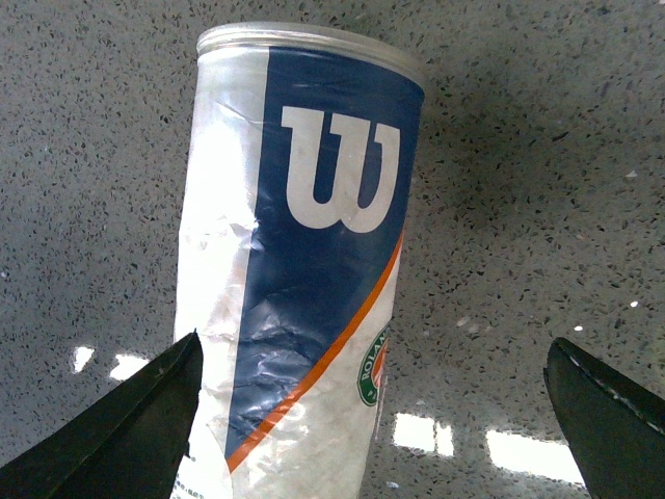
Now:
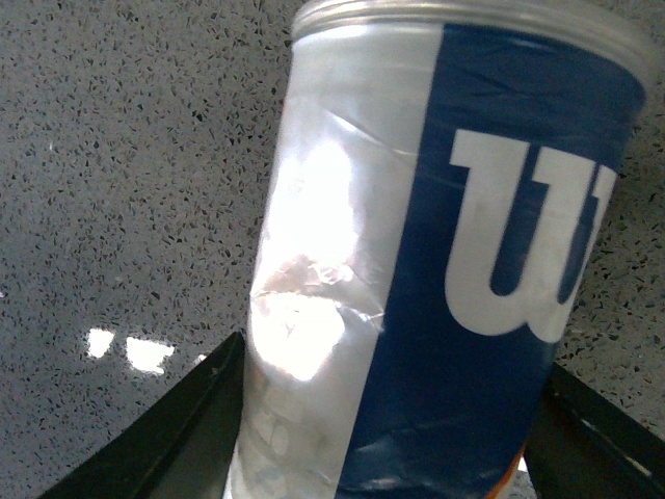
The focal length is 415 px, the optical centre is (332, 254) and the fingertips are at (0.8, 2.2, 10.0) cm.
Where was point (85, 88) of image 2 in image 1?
[74, 100]
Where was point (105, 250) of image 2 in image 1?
[92, 230]
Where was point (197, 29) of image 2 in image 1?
[162, 52]
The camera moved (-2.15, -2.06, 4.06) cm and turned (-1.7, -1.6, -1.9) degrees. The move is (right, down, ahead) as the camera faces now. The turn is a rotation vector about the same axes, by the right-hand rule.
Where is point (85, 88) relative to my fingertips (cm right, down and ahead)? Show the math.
Same point in image 1: (74, 100)
Lens distortion: small
Corrected for the turn = (74, 100) rotated by (1.7, 1.6, 1.9) degrees = (92, 80)
Shift in y = 80 − 88 = -8 px, too small to triangulate
Depth ≈ 16.5 cm
Right of the camera ≈ -10.0 cm
Down from the camera ≈ -6.7 cm
Offset = (right, down, depth) − fingertips = (-10.0, -6.7, 16.5) − (0.8, 2.2, 10.0) = (-10.8, -8.9, 6.5) cm
Between the fingers? no
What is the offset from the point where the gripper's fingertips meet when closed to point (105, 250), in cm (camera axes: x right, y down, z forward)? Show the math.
Same point in image 1: (92, 230)
Lens distortion: small
Corrected for the turn = (92, 230) rotated by (1.7, 1.6, 1.9) degrees = (108, 210)
Shift in y = 210 − 250 = -40 px
Pixels from centre = 210 − 254 = -44 px
Depth = (focal length × move down − pixels from centre × move ahead) ÷ shift = (415 × (-2.06) − (-44) × 4.06) ÷ (-40) = (-854.9 − (-178.64)) ÷ (-40) = -676.26 ÷ (-40) = 16.9 cm
Right of the camera = (x − centre x) × depth ÷ focal length = (105 − 332) × 16.9 ÷ 415 = -9.2 cm
Down from the camera = (y − centre y) × depth ÷ focal length = (250 − 254) × 16.9 ÷ 415 = -0.2 cm
Offset = (right, down, depth) − fingertips = (-9.2, -0.2, 16.9) − (0.8, 2.2, 10.0) = (-10.0, -2.4, 6.9) cm
Between the fingers? no
